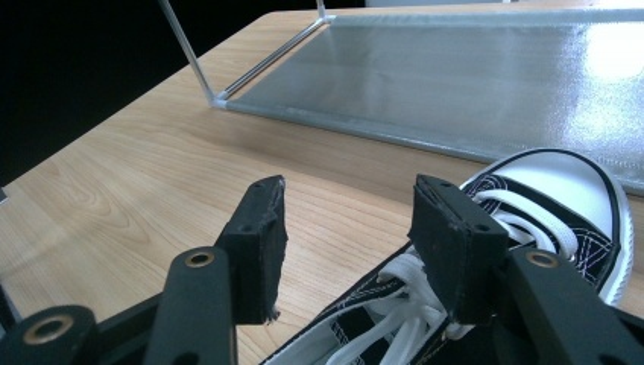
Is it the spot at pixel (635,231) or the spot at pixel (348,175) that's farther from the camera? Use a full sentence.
Looking at the spot at pixel (635,231) and the spot at pixel (348,175), the one further back is the spot at pixel (348,175).
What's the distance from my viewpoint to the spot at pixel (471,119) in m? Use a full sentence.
From the lens, the spot at pixel (471,119) is about 0.292 m away.
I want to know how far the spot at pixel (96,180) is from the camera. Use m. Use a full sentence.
Measured from the camera, the spot at pixel (96,180) is 0.386 m away.
